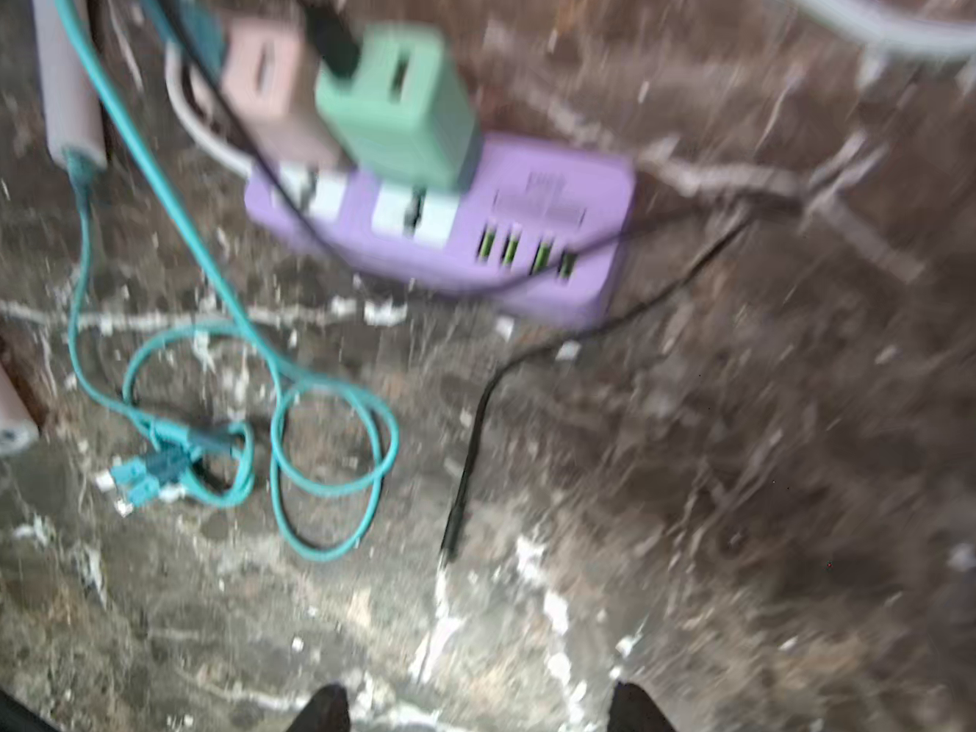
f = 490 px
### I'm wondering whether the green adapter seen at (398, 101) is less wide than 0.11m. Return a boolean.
true

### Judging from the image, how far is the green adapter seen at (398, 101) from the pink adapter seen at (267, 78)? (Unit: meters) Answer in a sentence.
It's about 0.047m.

